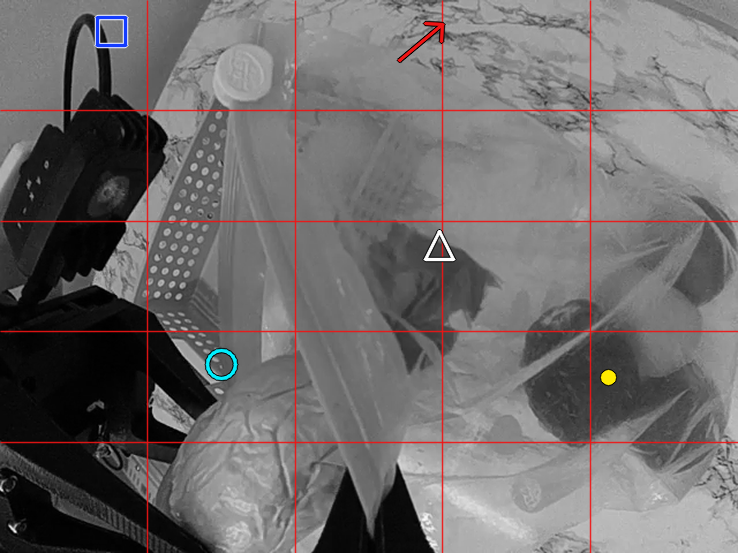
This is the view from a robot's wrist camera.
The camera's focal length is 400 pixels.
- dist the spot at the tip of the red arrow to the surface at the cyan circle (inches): 16.0
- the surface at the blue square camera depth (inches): 18.8
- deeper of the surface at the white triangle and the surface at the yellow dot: surface at the white triangle
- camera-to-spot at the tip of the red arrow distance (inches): 13.5
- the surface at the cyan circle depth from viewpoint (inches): 14.5
